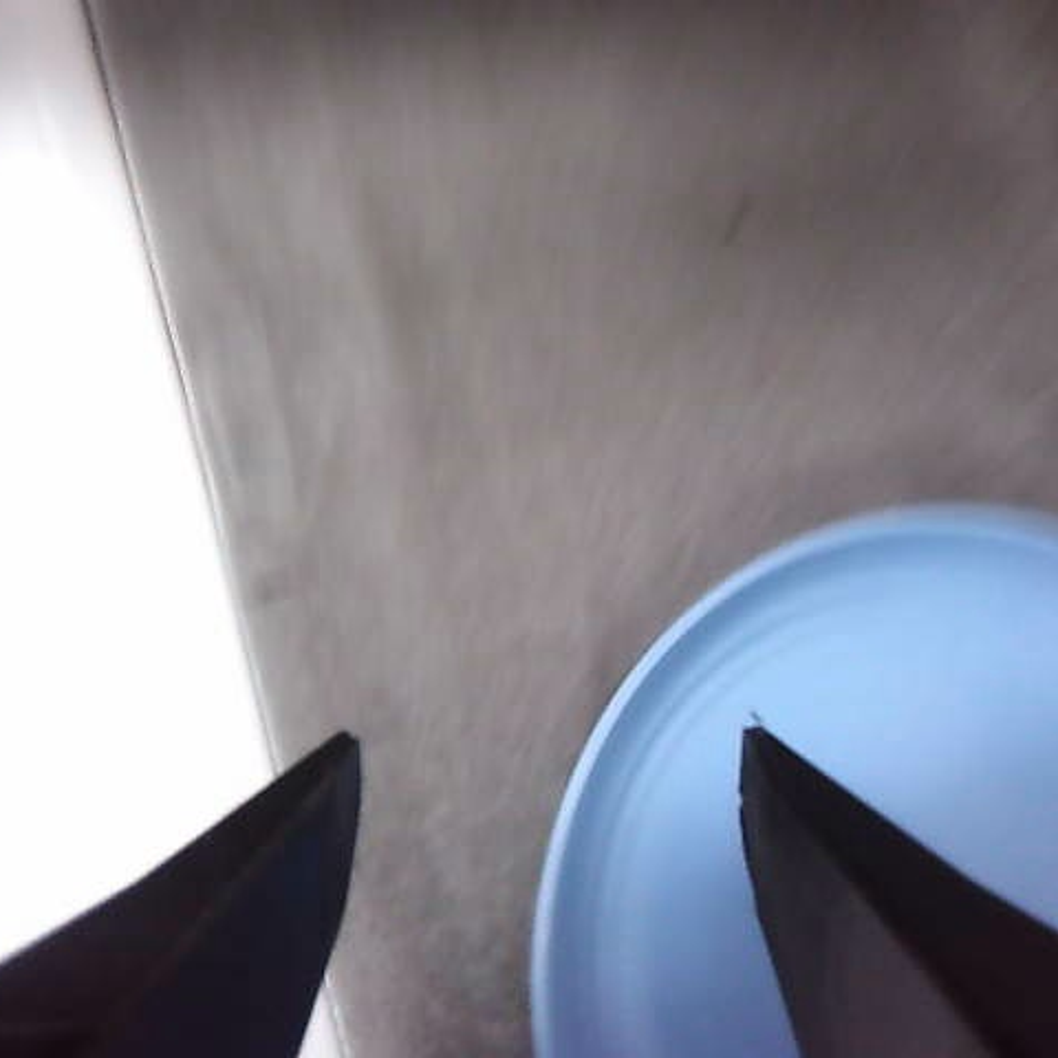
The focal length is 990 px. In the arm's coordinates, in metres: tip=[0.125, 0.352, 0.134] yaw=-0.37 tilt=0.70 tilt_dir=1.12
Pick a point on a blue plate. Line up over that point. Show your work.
Blue plate: pixel (1012, 682)
Going straight down, the gripper lands at: (513, 809)
Error right in the image ≈ 0.122 m
Error up in the image ≈ 0.033 m
Image right, in the arm's axes = (cos(yaw), sin(yaw)) = (cos(-0.37), sin(-0.37)) = (0.932, -0.362)
Image up, in the arm's axes = (-sin(yaw), cos(yaw)) = (0.362, 0.932)
Move = error right × image right + error up × image up = 0.122 × (0.932, -0.362) + 0.033 × (0.362, 0.932) = (0.126, -0.013) m
New position = tip + move = (0.125, 0.352) + (0.126, -0.013) = (0.251, 0.339) m
Length of the move = √(0.126² + (-0.013)²) = 0.127 m
Lined up to begin with (within 0.02 m)? 0.127 ≥ 0.02, so no
